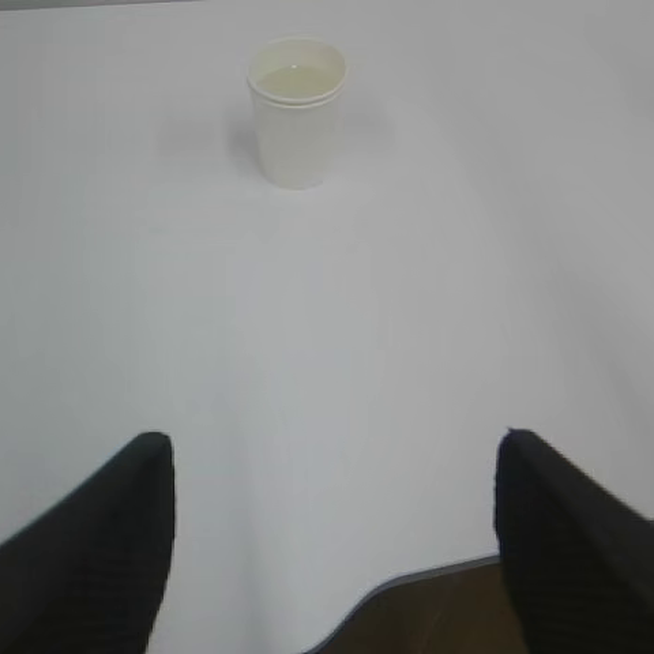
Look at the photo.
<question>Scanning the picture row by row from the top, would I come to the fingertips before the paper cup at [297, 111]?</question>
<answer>No.</answer>
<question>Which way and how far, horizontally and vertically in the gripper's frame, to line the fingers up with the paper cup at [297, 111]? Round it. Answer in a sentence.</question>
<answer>The gripper should go 2 centimetres to the left and 4 centimetres up.</answer>
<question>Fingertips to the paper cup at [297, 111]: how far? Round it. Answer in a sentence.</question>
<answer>It measures 36 centimetres.</answer>
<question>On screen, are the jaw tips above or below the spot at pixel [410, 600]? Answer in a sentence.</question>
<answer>In the image, the jaw tips are above the spot at pixel [410, 600].</answer>
